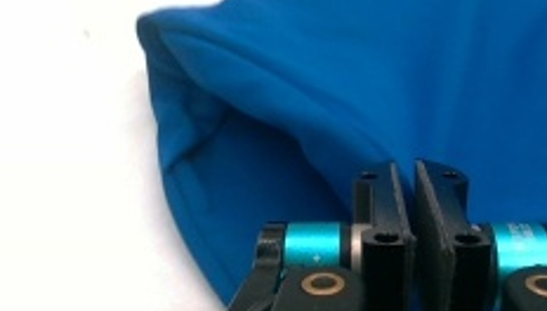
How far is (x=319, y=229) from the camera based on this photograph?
0.298 feet

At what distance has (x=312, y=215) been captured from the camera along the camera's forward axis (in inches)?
5.32

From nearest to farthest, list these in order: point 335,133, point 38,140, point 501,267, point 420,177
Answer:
point 501,267
point 420,177
point 335,133
point 38,140

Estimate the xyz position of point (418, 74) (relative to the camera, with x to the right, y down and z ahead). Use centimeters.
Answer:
(4.7, -2.6, 16.2)

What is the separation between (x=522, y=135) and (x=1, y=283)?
0.153 meters

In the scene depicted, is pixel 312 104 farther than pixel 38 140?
No

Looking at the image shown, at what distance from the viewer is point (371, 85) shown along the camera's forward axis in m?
0.155

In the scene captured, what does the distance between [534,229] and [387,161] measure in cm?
4.3

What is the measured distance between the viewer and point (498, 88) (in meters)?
0.157

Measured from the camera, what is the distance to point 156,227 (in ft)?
0.501

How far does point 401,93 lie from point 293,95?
39 mm

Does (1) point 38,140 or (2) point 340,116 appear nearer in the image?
(2) point 340,116

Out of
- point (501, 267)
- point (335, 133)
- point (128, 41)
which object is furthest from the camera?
point (128, 41)

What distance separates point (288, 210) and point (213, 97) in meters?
0.045

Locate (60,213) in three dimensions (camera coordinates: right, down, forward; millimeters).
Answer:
(-61, 17, 161)

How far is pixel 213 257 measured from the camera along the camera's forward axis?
13.4 centimetres

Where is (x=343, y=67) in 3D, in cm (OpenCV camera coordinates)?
(2.2, -2.7, 16.0)

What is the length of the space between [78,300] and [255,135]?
0.215 ft

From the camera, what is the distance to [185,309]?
0.137 metres

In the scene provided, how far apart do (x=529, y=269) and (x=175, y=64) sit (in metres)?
0.124

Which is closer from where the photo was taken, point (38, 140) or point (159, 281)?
point (159, 281)

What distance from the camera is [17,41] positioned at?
0.208 meters

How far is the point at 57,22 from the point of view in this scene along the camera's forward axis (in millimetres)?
211
